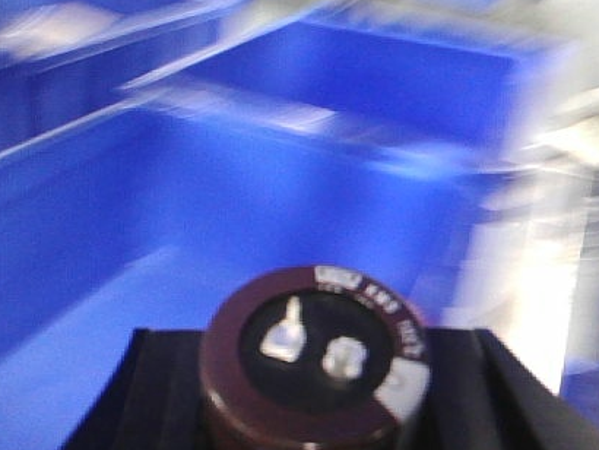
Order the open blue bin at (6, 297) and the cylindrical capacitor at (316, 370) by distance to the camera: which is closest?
cylindrical capacitor
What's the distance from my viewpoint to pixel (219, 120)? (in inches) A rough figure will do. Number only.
23
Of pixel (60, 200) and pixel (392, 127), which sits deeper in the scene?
pixel (392, 127)
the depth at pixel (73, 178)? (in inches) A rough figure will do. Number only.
20
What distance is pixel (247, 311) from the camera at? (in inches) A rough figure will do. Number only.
4
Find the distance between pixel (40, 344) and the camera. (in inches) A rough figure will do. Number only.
21
